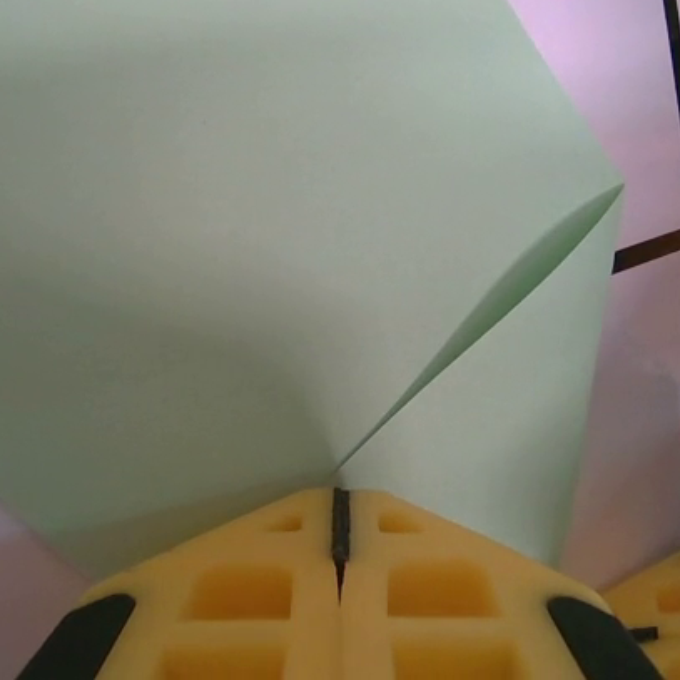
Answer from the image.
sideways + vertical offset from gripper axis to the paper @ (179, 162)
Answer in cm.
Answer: You'd move 2.1 centimeters to the left and 4.9 centimeters up.
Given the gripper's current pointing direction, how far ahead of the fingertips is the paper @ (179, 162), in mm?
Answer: About 12 millimeters along the axis.
